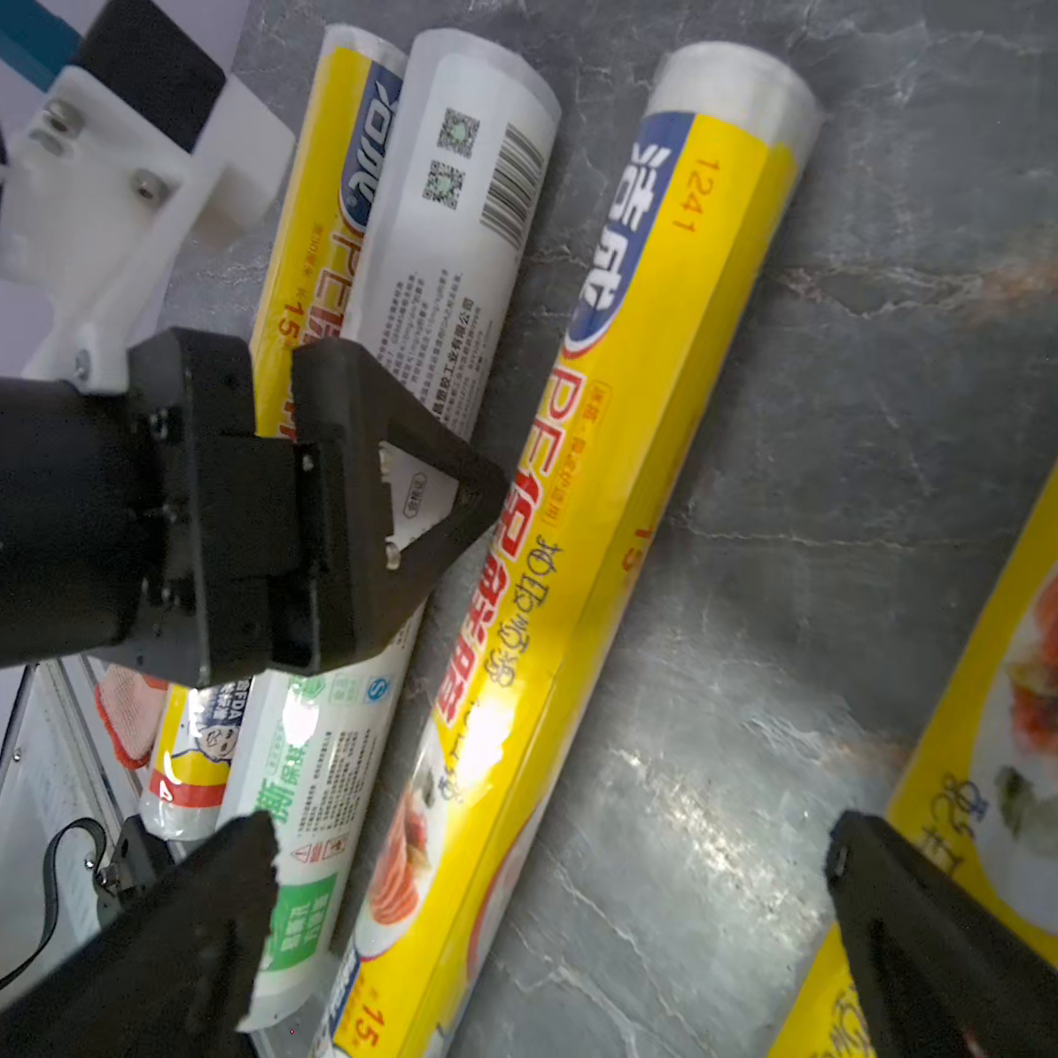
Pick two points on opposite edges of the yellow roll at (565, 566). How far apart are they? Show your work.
Physical size ≈ 3.8 cm
Endpoints: (494, 541), (632, 591)
Apparent size = √((632 − 494)² + (591 − 541)²) = 147 px
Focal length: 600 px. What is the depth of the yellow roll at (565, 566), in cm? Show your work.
Depth = focal length × physical size / apparent size = 600 × 3.8 / 147 = 15.5 cm
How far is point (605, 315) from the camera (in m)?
0.14
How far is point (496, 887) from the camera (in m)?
0.17
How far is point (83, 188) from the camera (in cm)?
12.8
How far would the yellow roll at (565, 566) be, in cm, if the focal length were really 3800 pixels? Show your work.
Depth = focal length × physical size / apparent size = 3800 × 3.8 / 147 = 98.2 cm
